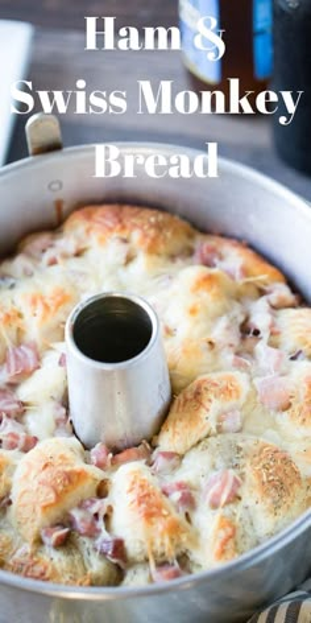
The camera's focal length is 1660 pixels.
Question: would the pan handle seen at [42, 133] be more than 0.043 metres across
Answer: No

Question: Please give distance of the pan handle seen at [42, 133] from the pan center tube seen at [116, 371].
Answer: About 0.199 metres, straight-line.

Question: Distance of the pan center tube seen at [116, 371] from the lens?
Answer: Roughly 0.860 metres.

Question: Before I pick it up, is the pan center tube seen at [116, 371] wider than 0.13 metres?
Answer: No

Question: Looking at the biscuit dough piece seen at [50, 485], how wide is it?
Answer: About 0.037 metres across.

